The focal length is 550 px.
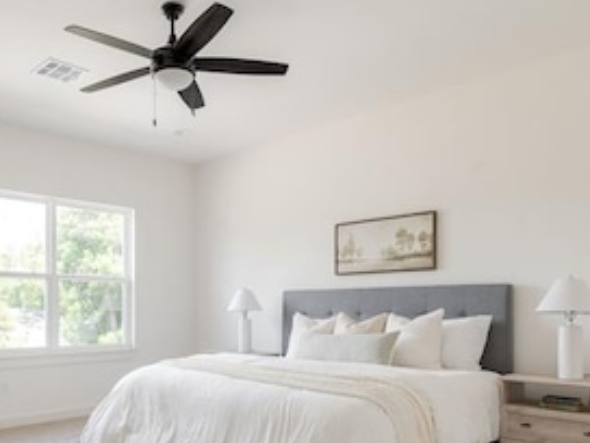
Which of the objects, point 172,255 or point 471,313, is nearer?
point 471,313

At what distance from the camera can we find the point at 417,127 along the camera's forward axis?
4739 mm

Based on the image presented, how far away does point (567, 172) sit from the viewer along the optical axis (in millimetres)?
4033

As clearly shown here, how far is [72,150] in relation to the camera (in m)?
5.18

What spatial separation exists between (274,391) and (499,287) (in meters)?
2.08

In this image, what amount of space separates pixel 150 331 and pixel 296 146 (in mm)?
2388

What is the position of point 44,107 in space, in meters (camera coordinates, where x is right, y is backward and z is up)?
(-2.07, -4.41, 0.91)

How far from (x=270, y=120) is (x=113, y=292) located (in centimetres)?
228

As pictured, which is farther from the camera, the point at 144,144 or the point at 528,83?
the point at 144,144

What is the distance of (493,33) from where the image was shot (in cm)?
377

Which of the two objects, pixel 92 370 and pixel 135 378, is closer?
pixel 135 378

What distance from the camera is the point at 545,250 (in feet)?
13.3

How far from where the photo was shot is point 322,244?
5173 millimetres

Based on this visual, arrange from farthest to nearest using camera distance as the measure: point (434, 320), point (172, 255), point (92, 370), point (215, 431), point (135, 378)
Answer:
point (172, 255) → point (92, 370) → point (434, 320) → point (135, 378) → point (215, 431)

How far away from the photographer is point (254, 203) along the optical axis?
5767 millimetres

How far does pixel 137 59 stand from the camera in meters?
3.70

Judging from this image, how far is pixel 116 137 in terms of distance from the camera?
5.28 meters

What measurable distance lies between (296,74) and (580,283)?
2.24 m

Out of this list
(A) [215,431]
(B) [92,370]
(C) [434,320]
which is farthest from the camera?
(B) [92,370]

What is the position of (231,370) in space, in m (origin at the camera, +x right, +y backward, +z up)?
(-0.40, -3.21, -0.91)

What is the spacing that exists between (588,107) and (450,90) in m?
0.95

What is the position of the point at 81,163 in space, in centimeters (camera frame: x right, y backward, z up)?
(-211, -523, 54)

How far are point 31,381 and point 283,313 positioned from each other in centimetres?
243
